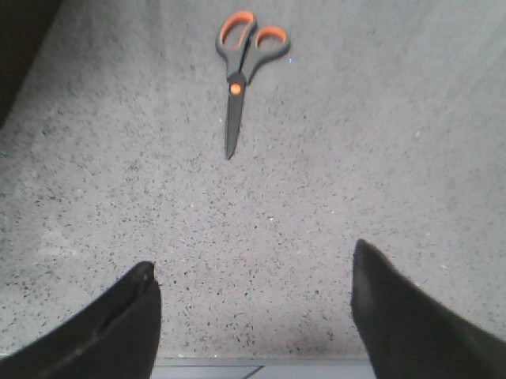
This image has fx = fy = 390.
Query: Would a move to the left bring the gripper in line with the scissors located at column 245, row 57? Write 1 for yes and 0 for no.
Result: 1
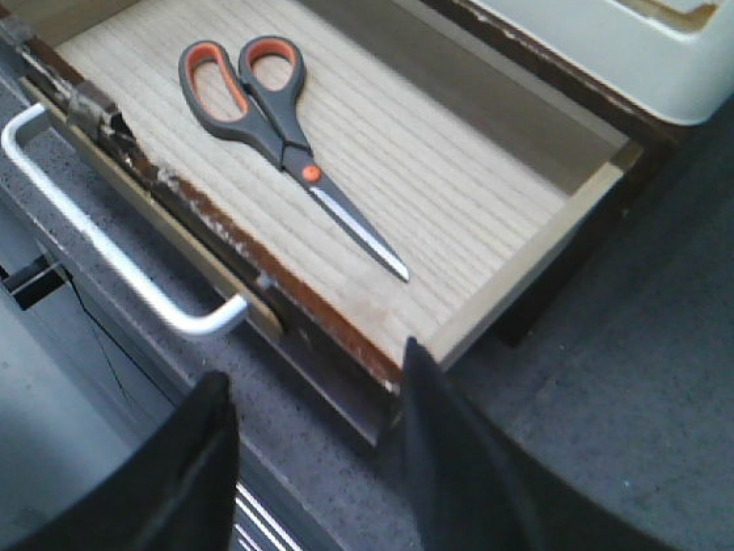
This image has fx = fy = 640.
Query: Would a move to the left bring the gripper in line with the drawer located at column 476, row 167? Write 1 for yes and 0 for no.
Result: 0
